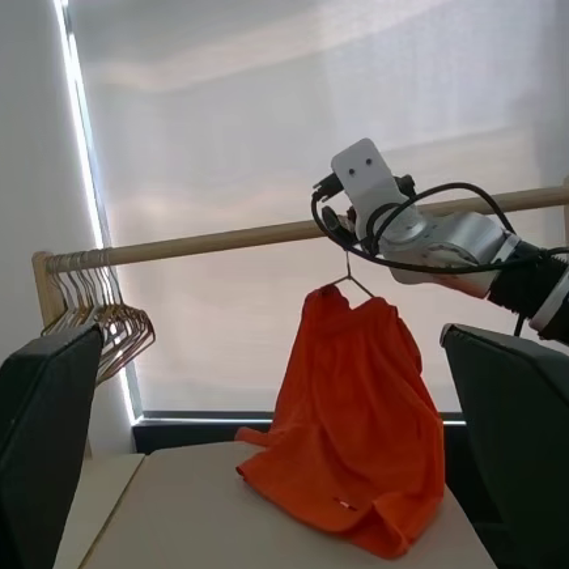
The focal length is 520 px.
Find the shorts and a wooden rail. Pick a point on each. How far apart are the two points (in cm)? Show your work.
Shorts: at (352, 407), depth ≈ 65.7 cm
Wooden rail: at (237, 238), depth ≈ 75.1 cm
Offset in the image plane ≈ 27.0 cm
Depth offset = 75.1 − 65.7 = 9.4 cm
Total distance = √(offset in the image plane² + depth offset²) = √(27.0² + 9.4²) = 28.6 cm
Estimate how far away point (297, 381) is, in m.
0.718
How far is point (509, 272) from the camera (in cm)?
42.9
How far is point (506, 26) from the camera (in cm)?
120.2
